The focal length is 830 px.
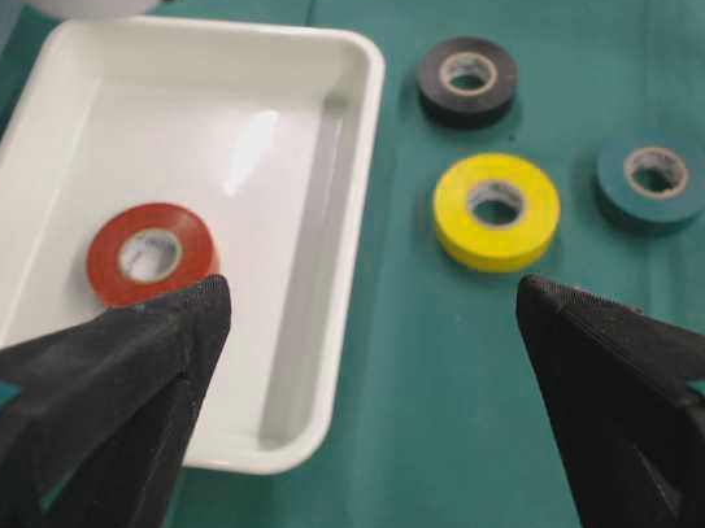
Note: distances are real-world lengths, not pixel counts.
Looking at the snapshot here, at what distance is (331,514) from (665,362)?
1.125 ft

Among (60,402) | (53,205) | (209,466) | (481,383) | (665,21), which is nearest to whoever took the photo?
(60,402)

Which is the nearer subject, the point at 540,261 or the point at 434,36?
the point at 540,261

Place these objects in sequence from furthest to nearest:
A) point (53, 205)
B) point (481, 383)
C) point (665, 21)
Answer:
point (665, 21) > point (53, 205) > point (481, 383)

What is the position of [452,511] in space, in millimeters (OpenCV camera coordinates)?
(52, 128, 426)

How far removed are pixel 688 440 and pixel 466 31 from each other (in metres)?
0.535

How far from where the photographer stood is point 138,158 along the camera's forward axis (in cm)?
54.6

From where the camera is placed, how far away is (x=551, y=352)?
0.144 metres

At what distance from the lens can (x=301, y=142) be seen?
1.800ft

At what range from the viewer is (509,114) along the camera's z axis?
553 mm

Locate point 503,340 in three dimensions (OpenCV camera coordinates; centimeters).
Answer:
(8.6, 4.4, 47.2)

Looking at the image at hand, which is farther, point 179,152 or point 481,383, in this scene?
point 179,152

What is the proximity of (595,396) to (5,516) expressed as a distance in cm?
8.1

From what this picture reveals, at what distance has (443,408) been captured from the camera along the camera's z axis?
17.84 inches

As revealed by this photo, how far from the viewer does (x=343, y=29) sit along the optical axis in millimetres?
595

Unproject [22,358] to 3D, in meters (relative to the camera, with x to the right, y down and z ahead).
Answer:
(-0.045, 0.013, 0.113)

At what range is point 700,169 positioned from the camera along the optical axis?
506 millimetres

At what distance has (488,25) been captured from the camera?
594 millimetres

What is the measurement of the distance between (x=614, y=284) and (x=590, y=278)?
1.5 centimetres

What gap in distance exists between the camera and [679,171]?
1.667 ft

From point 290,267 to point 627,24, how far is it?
0.306 metres

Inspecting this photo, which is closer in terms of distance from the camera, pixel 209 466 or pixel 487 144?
pixel 209 466

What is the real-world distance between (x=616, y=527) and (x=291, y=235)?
1.320 ft
